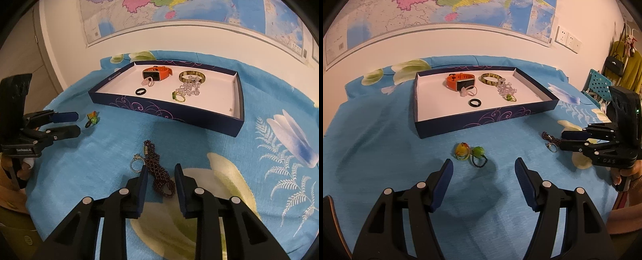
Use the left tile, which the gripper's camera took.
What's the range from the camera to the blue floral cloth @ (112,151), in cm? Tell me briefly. The blue floral cloth @ (112,151) lies at roughly 15.3 cm from the camera.
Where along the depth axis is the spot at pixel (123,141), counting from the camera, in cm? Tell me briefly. Seen from the camera, the spot at pixel (123,141) lies at a depth of 16.2 cm.
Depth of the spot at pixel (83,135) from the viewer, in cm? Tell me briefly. The distance between the lens and the spot at pixel (83,135) is 18.2 cm.
